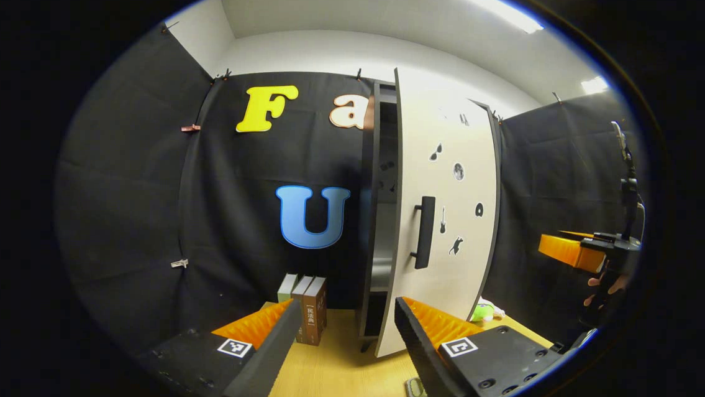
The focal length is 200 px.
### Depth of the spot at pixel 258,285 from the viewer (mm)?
approximately 778 mm

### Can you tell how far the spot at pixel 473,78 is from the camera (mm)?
approximately 1030 mm

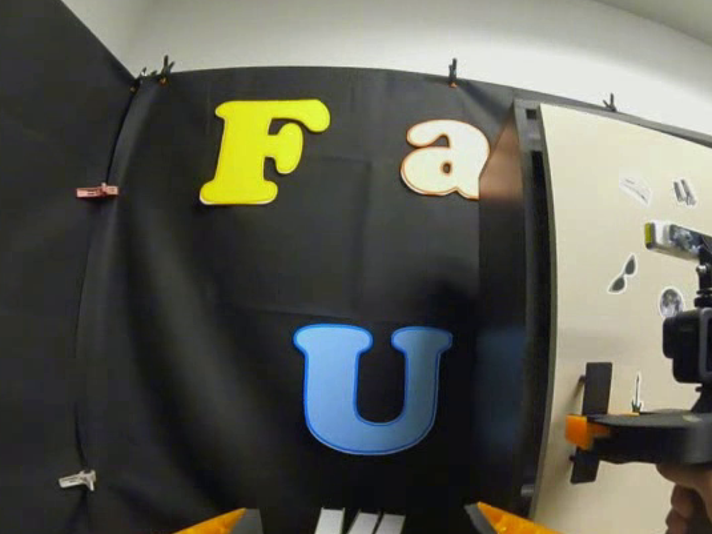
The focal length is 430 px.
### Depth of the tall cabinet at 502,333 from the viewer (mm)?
approximately 575 mm

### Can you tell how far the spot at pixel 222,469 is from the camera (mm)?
approximately 776 mm

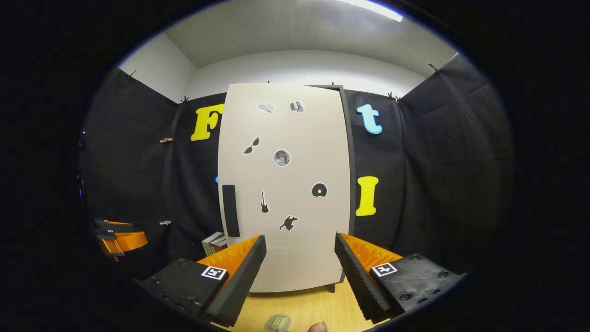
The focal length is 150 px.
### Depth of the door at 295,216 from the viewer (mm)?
approximately 371 mm

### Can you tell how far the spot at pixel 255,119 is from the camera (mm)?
approximately 365 mm

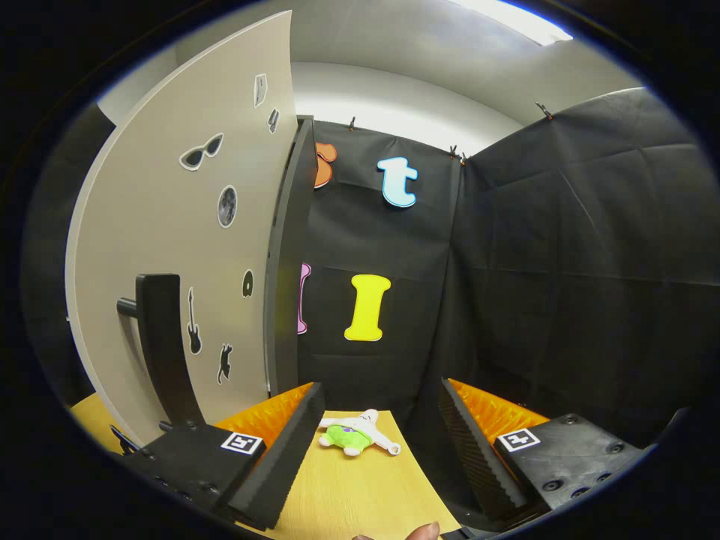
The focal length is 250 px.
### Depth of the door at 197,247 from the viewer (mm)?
approximately 153 mm

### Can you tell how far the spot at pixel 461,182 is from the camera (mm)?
approximately 1003 mm

